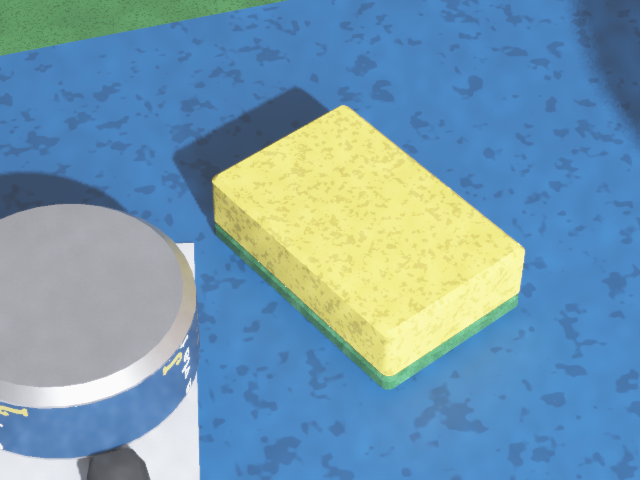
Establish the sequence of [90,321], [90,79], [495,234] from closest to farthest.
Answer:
[90,321], [495,234], [90,79]

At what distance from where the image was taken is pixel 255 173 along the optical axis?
0.60 m

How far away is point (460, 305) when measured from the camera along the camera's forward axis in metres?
0.57

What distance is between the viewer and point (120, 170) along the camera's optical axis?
0.64 meters

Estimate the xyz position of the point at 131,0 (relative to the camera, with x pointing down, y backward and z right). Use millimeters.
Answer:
(-256, -1882, -201)

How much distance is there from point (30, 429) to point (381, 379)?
0.373 feet

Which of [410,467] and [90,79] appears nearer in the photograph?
[410,467]

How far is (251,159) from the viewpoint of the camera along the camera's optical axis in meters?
0.60

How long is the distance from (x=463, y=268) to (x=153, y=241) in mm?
100

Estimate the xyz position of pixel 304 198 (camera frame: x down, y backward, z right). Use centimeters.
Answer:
(-1.4, -59.1, -0.5)

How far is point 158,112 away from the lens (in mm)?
662

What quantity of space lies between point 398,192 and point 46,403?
0.470 ft

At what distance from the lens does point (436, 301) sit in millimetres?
560

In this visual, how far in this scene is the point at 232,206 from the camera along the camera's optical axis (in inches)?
23.43

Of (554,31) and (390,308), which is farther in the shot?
(554,31)

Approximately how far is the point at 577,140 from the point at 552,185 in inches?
1.04

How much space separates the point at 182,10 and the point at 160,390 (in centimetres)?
136.2

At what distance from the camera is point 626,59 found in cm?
68.5

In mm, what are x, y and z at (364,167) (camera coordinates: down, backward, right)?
(-25, -602, 15)

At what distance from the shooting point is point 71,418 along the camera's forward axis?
0.53m

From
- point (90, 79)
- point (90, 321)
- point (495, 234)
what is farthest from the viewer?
point (90, 79)

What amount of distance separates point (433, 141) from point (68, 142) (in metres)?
0.14

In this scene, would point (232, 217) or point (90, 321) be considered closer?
point (90, 321)
